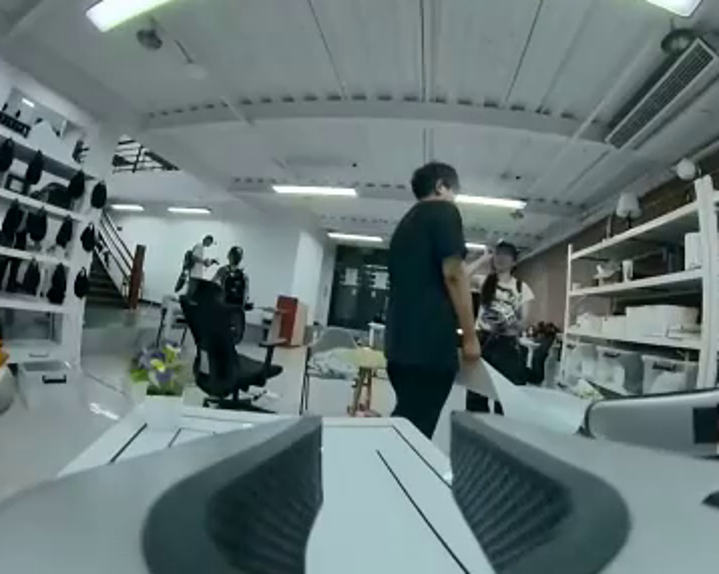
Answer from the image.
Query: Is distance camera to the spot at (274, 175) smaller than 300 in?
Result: Yes
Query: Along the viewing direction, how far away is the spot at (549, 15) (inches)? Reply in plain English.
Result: The camera sees the spot at (549, 15) at a depth of 48.4 in.
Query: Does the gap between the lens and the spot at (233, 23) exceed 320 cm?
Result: No
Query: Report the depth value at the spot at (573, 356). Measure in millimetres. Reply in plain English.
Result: The spot at (573, 356) sits 2608 mm from the camera.
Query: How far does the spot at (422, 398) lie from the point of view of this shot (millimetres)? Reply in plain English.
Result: The camera sees the spot at (422, 398) at a depth of 1179 mm.
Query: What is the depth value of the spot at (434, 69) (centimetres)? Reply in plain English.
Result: The spot at (434, 69) lies at roughly 199.0 cm from the camera.
